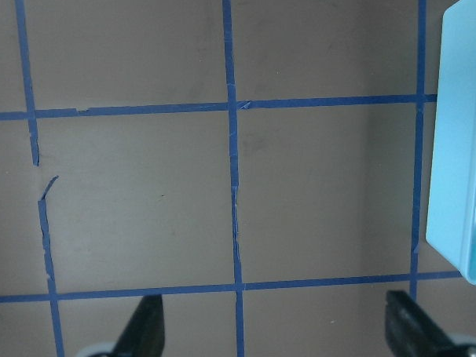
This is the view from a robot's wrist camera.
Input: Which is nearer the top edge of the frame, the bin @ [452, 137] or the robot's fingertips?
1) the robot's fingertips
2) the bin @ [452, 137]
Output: 2
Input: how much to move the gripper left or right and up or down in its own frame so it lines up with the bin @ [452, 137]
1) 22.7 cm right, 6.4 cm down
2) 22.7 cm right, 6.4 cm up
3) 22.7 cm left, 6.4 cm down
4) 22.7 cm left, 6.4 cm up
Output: 2
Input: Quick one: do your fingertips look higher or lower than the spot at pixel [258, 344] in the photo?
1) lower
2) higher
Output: 2
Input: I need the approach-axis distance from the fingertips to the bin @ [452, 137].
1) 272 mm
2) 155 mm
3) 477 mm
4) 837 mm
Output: 1
